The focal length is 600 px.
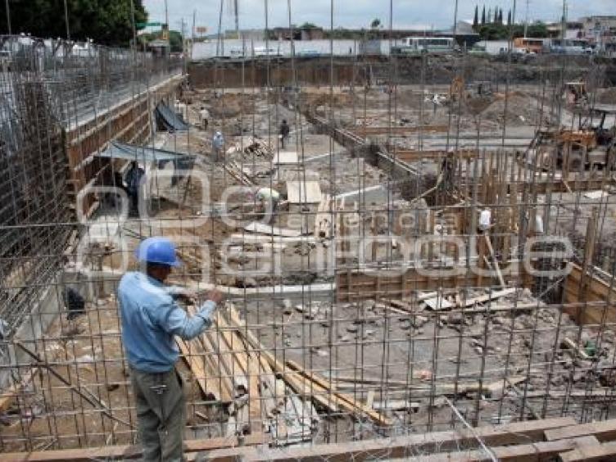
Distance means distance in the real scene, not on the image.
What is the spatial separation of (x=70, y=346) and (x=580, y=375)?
583 cm

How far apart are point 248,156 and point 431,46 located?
6.80 metres

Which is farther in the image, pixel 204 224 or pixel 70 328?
pixel 204 224

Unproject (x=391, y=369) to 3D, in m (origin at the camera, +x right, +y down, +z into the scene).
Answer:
(0.97, 1.59, 6.88)

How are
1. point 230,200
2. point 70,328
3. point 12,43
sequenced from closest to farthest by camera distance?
1. point 70,328
2. point 12,43
3. point 230,200

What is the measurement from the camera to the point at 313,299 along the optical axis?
8.71 metres

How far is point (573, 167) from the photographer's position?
17.9 metres

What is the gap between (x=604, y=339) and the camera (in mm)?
7625

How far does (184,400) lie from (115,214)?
8538 millimetres

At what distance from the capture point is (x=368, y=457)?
426cm

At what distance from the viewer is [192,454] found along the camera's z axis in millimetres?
4180

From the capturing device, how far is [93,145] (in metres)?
11.2

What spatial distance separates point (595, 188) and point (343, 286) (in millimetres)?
9892

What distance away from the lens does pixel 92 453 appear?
4.12m

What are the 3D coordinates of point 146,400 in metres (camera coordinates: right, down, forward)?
(-0.99, 1.04, 3.65)

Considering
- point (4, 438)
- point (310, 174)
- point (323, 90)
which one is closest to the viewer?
point (4, 438)

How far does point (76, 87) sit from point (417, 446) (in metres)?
9.33

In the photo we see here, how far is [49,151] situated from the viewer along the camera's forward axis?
8352mm

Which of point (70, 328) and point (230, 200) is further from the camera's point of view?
point (230, 200)

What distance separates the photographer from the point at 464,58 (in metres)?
5.43

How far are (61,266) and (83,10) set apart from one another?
26.0 meters

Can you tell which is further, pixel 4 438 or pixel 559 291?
pixel 559 291

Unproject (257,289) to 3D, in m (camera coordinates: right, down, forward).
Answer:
(-0.70, 0.82, 8.31)
